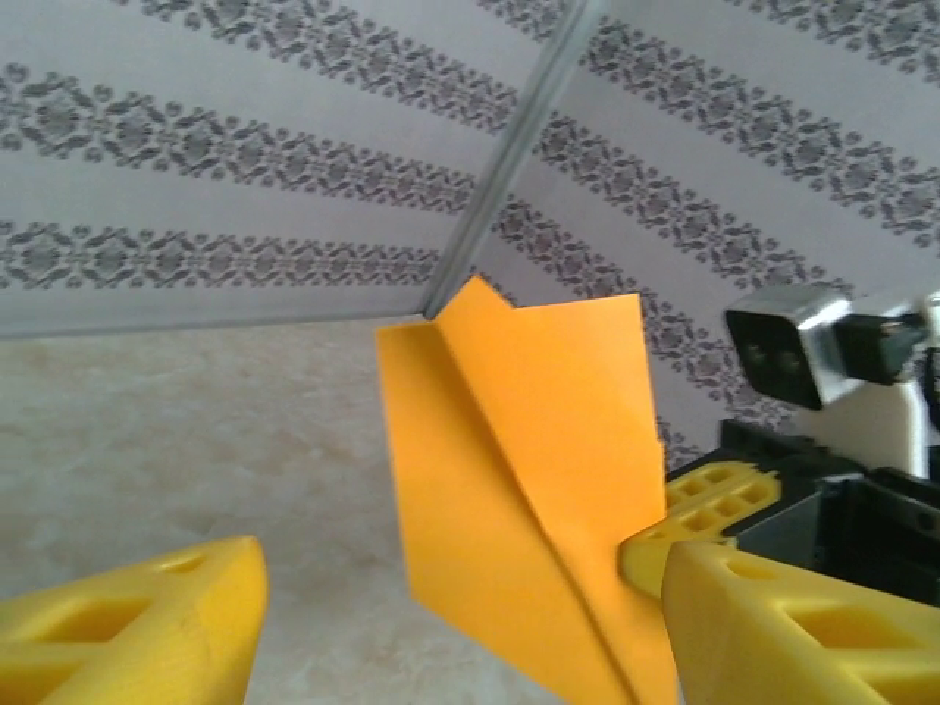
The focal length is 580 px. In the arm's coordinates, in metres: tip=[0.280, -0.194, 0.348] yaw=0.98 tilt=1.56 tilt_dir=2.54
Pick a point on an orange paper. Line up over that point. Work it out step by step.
Orange paper: pixel (526, 451)
Where the gripper would land: below the image
Gap right in the image ≈ 0.039 m
Gap up in the image ≈ 0.092 m
Image right, in the arm's axes = (cos(yaw), sin(yaw)) = (cos(0.98), sin(0.98)) = (0.557, 0.830)
Image up, in the arm's axes = (-sin(yaw), cos(yaw)) = (-0.830, 0.557)
Move = gap right × image right + gap up × image up = 0.039 × (0.557, 0.830) + 0.092 × (-0.830, 0.557) = (-0.055, 0.084) m
New position = tip + move = (0.280, -0.194) + (-0.055, 0.084) = (0.225, -0.110) m
Distance to move = √((-0.055)² + 0.084²) = 0.100 m
Lined up before the move (within 0.02 m)? 0.100 ≥ 0.02, so no
